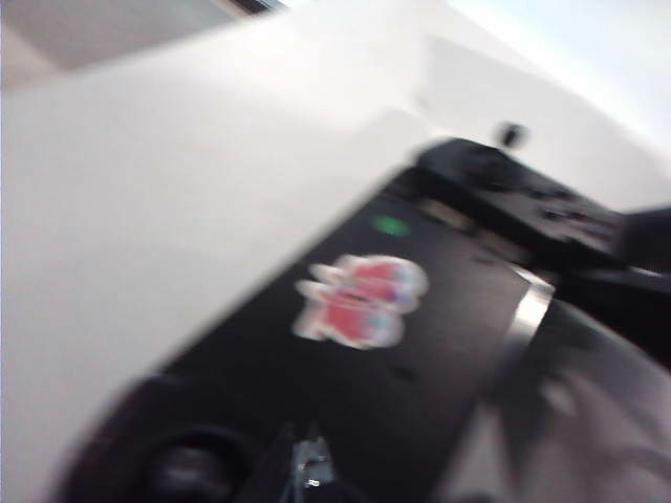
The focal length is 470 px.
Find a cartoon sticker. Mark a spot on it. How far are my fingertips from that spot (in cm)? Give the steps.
Where the fingertips would meet: at (298, 443), depth ≈ 9.5 cm
Cartoon sticker: at (360, 298), depth ≈ 16.0 cm
Forward = object depth - fingertip depth = 16.0 - 9.5 = 6.5 cm
Right of the fingertips ≈ 1.4 cm
Down from the fingertips ≈ -2.3 cm
Straight-line distance = sqrt(forward^2 + right^2 + down^2) = sqrt(6.5^2 + 1.4^2 + (-2.3)^2) = 7.0 cm
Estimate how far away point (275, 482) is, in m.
0.079
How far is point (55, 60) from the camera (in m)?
1.250
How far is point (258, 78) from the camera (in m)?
0.265
